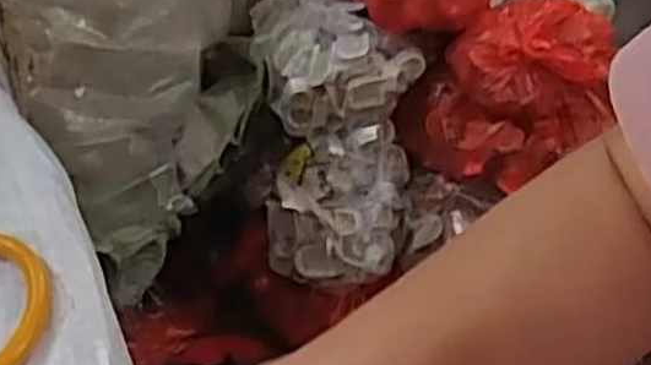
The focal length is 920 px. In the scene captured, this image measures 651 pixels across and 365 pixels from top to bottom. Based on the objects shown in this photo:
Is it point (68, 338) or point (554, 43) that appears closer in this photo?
point (68, 338)

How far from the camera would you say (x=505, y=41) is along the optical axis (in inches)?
44.35

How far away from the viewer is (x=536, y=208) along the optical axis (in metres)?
0.350

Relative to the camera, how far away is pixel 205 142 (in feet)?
3.958

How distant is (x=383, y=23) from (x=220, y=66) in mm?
222

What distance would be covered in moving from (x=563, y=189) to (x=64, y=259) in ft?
0.692

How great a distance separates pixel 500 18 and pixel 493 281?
2.900 feet

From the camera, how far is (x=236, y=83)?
46.88 inches

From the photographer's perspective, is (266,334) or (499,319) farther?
(266,334)

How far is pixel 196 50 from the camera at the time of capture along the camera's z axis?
1127mm

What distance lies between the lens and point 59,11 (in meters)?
1.014

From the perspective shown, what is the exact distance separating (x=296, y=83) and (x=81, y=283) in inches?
30.65

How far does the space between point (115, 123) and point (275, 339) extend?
1.461ft

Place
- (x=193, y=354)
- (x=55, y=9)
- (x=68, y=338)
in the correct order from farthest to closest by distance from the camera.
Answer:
(x=193, y=354) → (x=55, y=9) → (x=68, y=338)

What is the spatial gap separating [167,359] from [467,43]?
563 mm

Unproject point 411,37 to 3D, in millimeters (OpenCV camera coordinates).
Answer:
(111, -188, 1180)

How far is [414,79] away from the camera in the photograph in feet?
3.897

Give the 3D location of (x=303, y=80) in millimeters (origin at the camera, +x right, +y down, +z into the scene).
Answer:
(-28, -129, 1152)

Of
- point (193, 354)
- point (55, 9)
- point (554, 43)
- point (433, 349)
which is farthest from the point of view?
point (193, 354)

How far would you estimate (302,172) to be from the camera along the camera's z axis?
3.823 feet

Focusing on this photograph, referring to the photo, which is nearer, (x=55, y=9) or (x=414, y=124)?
(x=55, y=9)

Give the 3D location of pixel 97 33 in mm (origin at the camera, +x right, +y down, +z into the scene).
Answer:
(-249, -163, 997)

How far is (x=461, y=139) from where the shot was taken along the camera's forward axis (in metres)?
1.152
